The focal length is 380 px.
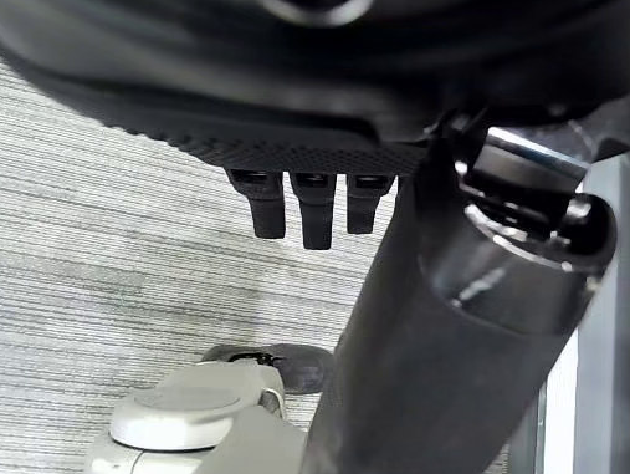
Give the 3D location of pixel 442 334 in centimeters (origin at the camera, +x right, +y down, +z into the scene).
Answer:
(2.2, 1.7, 6.3)

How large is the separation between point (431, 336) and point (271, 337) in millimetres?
515

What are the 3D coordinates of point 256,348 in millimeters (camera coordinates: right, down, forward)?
(-80, 157, 542)

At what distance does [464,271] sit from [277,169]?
0.052 meters

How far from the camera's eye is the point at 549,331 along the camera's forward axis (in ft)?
0.190

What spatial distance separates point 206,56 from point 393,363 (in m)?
0.060

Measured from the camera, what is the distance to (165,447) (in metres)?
0.247

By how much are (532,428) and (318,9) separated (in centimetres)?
62.8

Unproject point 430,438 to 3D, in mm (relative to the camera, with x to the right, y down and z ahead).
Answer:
(23, 40, 73)

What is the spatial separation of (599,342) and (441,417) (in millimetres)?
545

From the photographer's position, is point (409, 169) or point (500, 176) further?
point (409, 169)

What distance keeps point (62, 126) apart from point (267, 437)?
0.515 metres

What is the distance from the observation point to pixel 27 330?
1.702ft

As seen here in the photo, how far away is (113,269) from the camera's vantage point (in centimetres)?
53.9

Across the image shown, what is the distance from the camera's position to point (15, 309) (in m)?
0.519

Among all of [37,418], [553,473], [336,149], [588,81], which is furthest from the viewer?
[37,418]

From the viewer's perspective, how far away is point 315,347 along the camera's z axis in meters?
0.554

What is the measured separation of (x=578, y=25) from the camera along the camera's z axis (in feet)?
0.136

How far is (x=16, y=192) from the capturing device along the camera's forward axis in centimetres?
53.3

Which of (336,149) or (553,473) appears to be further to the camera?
(553,473)

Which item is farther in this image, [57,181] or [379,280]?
[57,181]

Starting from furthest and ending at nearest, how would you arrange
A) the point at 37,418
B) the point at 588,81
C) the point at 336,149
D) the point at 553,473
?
the point at 37,418 > the point at 553,473 > the point at 336,149 > the point at 588,81

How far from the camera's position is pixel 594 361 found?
18.22 inches
